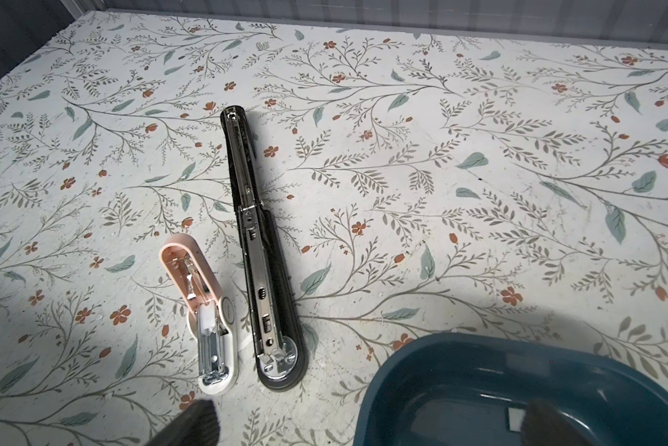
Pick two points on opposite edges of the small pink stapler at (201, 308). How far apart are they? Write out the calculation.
Physical span ≈ 11.1 cm
Edges: (179, 233), (226, 388)
Apparent span = √((226 - 179)² + (388 - 233)²) = 162 px
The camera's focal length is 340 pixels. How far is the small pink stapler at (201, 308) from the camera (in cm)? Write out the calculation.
Distance = focal length · physical span / apparent span = 340 · 11.1 / 162 = 23.3 cm
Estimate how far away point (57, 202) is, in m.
0.371
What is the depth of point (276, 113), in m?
0.412
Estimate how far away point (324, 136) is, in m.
0.382
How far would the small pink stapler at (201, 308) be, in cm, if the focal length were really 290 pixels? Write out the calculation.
Distance = focal length · physical span / apparent span = 290 · 11.1 / 162 = 19.9 cm
